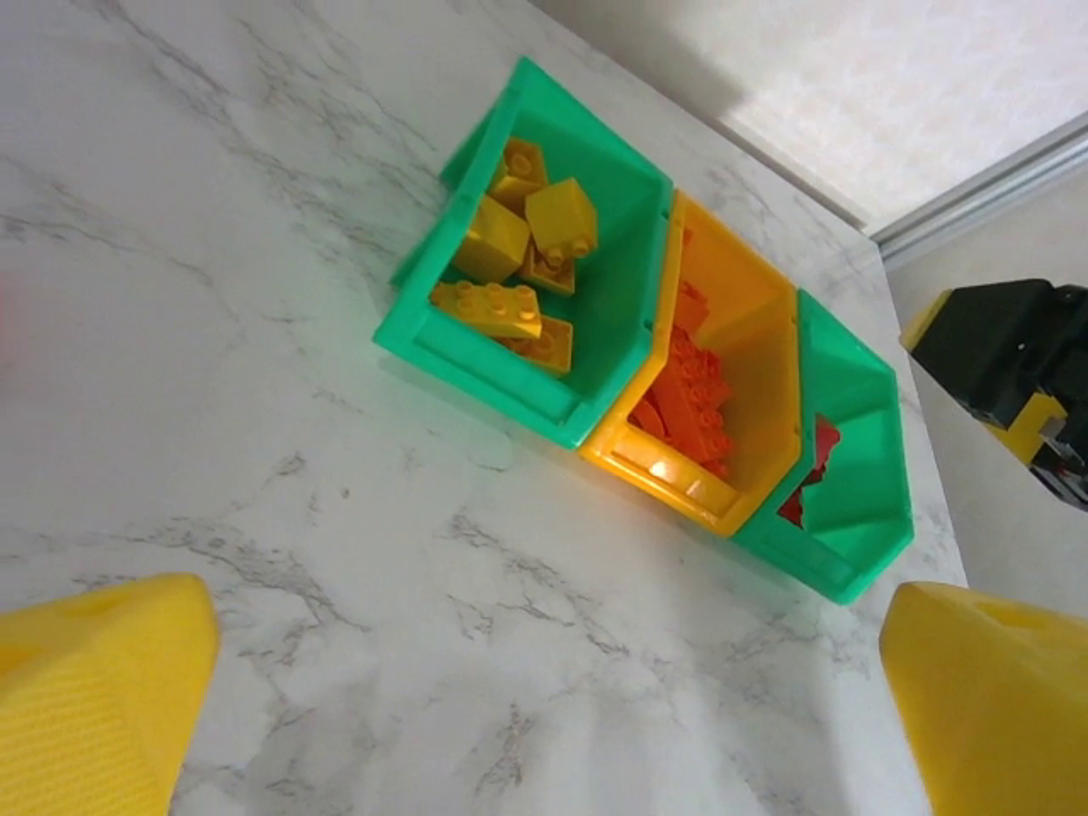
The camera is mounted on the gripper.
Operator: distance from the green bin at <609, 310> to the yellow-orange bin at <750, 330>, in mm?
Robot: 147
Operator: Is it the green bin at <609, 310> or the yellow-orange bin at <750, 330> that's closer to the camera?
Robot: green bin
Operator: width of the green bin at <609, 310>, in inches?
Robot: 4.8
